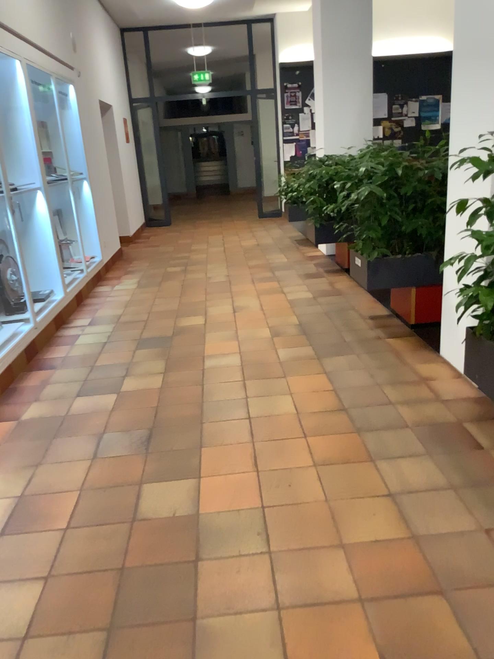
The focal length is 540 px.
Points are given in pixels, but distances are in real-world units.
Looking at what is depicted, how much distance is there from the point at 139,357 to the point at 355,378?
58.6 inches

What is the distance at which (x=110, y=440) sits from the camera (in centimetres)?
269

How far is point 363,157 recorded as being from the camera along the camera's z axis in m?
3.85

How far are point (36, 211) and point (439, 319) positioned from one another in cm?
300

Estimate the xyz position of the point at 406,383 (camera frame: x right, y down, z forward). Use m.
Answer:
(0.91, 0.35, 3.07)

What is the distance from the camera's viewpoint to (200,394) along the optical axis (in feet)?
10.3

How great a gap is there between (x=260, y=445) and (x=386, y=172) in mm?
2114

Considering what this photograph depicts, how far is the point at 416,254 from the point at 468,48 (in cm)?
143

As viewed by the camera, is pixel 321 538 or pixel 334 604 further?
pixel 321 538

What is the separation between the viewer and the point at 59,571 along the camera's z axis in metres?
1.85

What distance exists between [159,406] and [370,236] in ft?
5.96

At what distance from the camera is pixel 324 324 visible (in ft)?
13.6

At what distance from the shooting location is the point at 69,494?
2.28 meters

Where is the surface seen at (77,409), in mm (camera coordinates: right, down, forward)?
(-948, 489, 3055)

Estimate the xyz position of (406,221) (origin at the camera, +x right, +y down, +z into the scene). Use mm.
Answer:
(1076, -676, 3643)

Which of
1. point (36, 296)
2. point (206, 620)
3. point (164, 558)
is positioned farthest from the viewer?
point (36, 296)

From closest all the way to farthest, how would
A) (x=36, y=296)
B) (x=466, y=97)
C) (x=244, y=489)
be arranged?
1. (x=244, y=489)
2. (x=466, y=97)
3. (x=36, y=296)

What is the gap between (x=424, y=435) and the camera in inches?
99.3

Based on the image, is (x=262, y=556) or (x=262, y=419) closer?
(x=262, y=556)

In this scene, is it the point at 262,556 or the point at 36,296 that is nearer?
the point at 262,556

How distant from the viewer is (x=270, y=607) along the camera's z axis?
5.37 feet

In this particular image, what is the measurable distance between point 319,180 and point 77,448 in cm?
261

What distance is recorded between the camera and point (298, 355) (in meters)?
3.60
